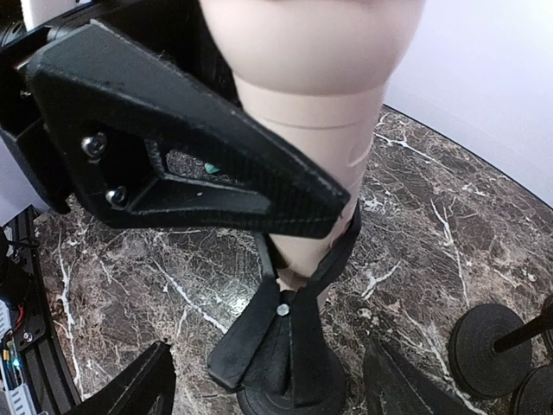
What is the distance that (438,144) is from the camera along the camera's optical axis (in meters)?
0.471

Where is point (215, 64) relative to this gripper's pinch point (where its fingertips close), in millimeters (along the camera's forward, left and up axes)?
(3, 19, 103)

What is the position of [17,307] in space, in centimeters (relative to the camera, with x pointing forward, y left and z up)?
(31.5, 37.5, -14.8)

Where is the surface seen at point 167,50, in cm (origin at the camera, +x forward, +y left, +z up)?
(8.9, 3.5, 5.5)

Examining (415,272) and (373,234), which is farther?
(373,234)

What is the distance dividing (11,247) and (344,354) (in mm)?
552

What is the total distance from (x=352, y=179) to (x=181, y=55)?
76 millimetres

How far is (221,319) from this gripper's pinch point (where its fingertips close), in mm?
240

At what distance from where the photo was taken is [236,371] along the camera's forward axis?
7.9 cm

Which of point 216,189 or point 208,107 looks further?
point 216,189

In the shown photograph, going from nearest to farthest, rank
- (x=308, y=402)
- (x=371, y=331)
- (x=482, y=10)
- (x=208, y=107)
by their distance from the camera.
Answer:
1. (x=208, y=107)
2. (x=308, y=402)
3. (x=371, y=331)
4. (x=482, y=10)

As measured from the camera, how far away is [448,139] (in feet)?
1.573

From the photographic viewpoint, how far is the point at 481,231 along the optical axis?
0.348 meters

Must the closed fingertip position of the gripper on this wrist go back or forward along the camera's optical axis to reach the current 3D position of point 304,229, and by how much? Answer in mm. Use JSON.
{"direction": "back", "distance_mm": 24}

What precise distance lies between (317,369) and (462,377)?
271 millimetres

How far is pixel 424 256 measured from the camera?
1.109ft

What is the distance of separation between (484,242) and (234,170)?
41.6 cm

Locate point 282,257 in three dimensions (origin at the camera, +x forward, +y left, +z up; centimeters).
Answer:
(10.3, -0.5, -1.7)

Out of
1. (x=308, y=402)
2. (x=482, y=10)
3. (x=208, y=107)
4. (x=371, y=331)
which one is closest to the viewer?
(x=208, y=107)

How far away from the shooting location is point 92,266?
0.374m

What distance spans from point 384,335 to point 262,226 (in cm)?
27.7

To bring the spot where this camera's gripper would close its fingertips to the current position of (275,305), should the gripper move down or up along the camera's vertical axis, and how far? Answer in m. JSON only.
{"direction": "up", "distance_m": 0.021}

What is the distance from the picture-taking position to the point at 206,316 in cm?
31.9

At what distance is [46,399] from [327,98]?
0.436 meters

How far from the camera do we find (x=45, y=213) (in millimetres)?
457

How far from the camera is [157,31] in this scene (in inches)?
3.15
